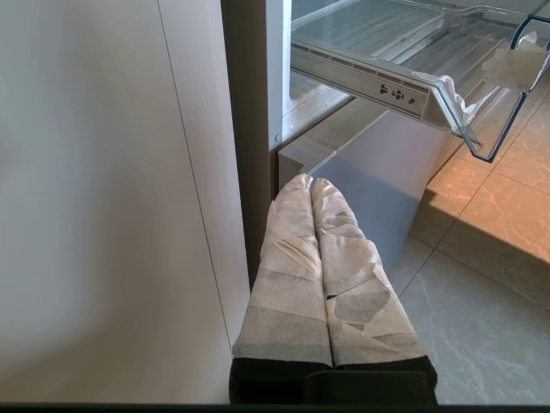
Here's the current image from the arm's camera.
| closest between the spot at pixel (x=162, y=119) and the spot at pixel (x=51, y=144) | The spot at pixel (x=51, y=144). |
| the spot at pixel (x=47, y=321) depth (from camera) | 14.1 inches. |
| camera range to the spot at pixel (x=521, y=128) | 71.0 inches. |
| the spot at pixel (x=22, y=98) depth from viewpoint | 9.8 inches. |
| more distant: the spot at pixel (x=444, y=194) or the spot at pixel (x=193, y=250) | The spot at pixel (x=444, y=194). |
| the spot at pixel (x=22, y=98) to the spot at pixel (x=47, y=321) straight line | 8.6 inches. |
